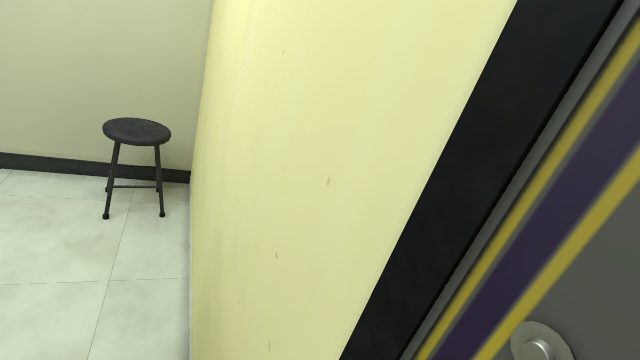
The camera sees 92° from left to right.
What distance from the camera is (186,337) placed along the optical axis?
1196 mm

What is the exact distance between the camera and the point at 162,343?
115.0 cm

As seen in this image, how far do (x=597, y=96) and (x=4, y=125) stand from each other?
91.92 inches

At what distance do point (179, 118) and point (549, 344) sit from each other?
81.79 inches

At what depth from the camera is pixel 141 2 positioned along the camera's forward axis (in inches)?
61.89

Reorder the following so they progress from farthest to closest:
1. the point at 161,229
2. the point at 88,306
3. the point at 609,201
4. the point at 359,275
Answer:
the point at 161,229
the point at 88,306
the point at 359,275
the point at 609,201

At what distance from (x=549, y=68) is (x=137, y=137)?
1699 millimetres

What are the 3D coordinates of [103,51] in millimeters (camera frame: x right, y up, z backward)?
(-1122, 666, -1619)

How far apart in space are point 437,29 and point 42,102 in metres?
2.15

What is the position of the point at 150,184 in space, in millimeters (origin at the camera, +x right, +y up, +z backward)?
(-1083, -29, -1997)

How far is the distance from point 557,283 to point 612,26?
0.265 feet

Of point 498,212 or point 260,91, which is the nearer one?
point 498,212

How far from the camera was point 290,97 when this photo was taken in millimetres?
365

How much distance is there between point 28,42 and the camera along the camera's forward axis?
1505 millimetres

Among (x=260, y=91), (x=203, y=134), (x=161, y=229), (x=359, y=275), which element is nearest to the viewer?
(x=359, y=275)

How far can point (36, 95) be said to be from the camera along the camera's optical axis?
1.62 meters

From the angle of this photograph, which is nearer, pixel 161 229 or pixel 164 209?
pixel 161 229

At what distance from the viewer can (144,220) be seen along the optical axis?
169.1 cm

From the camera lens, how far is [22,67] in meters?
1.54

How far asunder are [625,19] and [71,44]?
2.08 metres

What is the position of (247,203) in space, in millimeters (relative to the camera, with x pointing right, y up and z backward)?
(-119, -39, -513)

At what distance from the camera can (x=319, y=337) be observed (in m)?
0.25

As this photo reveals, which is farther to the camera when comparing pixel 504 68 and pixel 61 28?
pixel 61 28
